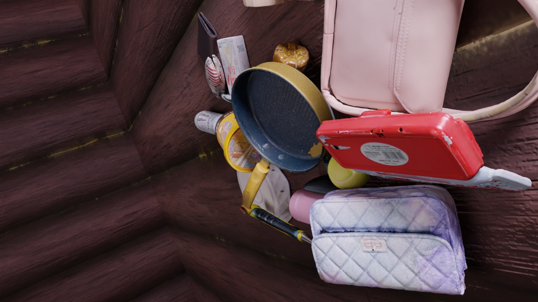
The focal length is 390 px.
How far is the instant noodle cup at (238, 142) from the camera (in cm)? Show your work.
Edges: (219, 119), (252, 171)
True size across the view ~ 13.5 cm
Apparent size = sqrt((252 - 219)**2 + (171 - 119)**2) = 62 px
Depth = focal length * true size / apparent size = 390 * 13.5 / 62 = 84.9 cm
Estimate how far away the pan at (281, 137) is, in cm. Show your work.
Edges: (249, 68), (249, 214)
True size across the view ~ 26.6 cm
Apparent size = 214 - 68 = 146 px
Depth = focal length * true size / apparent size = 390 * 26.6 / 146 = 71.1 cm
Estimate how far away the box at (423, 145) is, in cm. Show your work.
Edges: (334, 158), (529, 179)
True size across the view ~ 22.5 cm
Apparent size = sqrt((529 - 334)**2 + (179 - 158)**2) = 196 px
Depth = focal length * true size / apparent size = 390 * 22.5 / 196 = 44.8 cm
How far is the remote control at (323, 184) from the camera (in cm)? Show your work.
Edges: (303, 186), (339, 189)
True size across the view ~ 6.1 cm
Apparent size = sqrt((339 - 303)**2 + (189 - 186)**2) = 36 px
Depth = focal length * true size / apparent size = 390 * 6.1 / 36 = 66.1 cm
